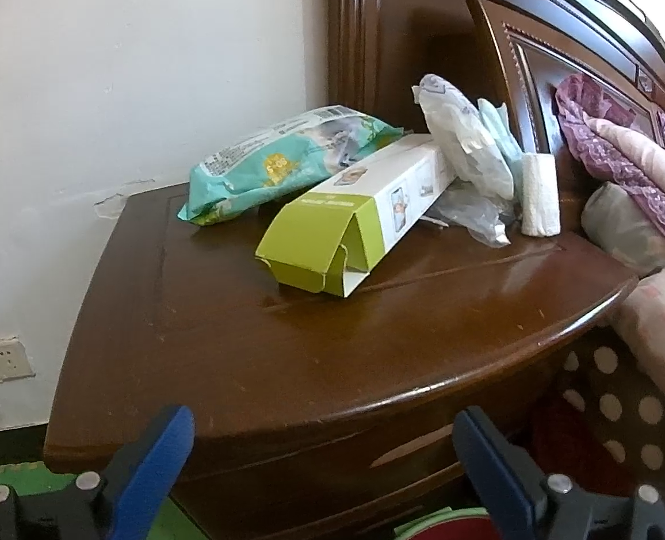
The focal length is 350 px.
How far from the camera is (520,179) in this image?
0.284 m

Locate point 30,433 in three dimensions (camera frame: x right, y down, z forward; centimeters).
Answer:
(-65.1, 32.8, 48.2)

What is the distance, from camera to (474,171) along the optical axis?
0.265 metres

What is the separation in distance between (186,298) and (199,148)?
305mm

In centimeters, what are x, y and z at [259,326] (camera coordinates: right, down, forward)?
(-3.8, 2.9, 17.7)

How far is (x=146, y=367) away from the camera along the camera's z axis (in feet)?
0.483

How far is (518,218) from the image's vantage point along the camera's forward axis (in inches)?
11.68

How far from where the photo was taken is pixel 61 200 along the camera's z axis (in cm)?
37.3

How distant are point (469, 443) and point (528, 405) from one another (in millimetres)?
314

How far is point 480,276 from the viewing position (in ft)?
0.737

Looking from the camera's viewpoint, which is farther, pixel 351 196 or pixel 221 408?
pixel 351 196

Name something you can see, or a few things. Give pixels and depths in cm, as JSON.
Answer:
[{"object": "white tissue roll", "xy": [541, 195], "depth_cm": 27.8}, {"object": "dark wooden nightstand", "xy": [335, 355], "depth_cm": 16.0}, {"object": "crumpled white plastic bag", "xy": [462, 148], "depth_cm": 25.2}, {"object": "teal wipes pack", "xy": [278, 165], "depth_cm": 29.0}, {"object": "green-and-white carton", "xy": [358, 228], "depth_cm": 19.1}]

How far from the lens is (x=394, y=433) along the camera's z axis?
0.219 metres

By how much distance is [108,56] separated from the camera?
31.7cm

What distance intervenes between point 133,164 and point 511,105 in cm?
49.1

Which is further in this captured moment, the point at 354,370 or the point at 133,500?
the point at 354,370

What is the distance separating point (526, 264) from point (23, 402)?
0.828 m

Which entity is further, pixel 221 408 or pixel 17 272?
pixel 17 272
